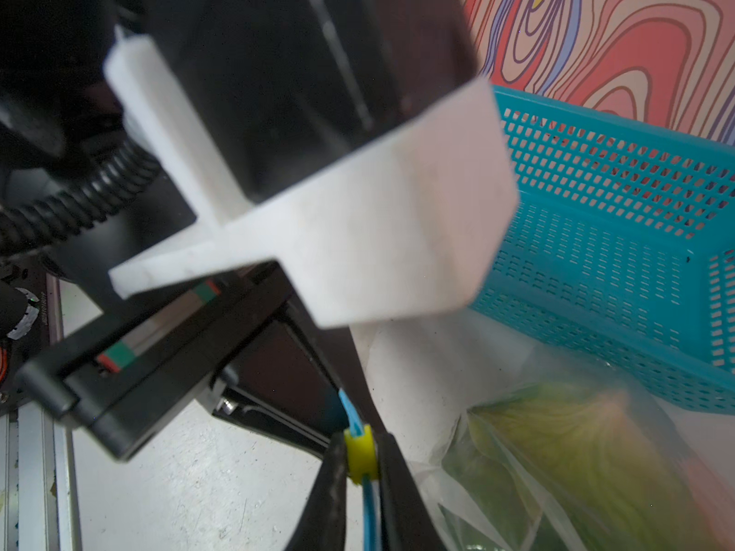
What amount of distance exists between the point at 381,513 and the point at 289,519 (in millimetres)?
238

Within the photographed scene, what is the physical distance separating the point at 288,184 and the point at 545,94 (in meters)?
0.62

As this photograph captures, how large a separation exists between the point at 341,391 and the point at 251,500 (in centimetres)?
22.7

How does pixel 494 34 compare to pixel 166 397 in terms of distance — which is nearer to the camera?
pixel 166 397

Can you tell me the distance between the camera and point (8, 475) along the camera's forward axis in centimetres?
26.9

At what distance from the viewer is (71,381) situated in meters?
0.07

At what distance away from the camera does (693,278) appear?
14.44 inches

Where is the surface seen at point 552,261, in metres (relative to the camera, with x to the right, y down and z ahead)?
(0.227, -0.016, 0.384)

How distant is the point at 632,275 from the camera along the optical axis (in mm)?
373

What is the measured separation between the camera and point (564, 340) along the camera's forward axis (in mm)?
295

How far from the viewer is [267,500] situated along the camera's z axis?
0.26 meters

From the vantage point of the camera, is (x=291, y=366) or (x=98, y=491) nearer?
(x=291, y=366)

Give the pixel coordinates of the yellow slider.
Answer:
(359, 452)

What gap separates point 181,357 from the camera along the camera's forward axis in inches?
3.04

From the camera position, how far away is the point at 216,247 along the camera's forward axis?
0.173 ft

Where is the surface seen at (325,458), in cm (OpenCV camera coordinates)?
(-1.1, 4.5, 8.1)

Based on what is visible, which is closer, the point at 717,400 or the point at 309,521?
the point at 309,521

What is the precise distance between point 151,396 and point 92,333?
0.02 m
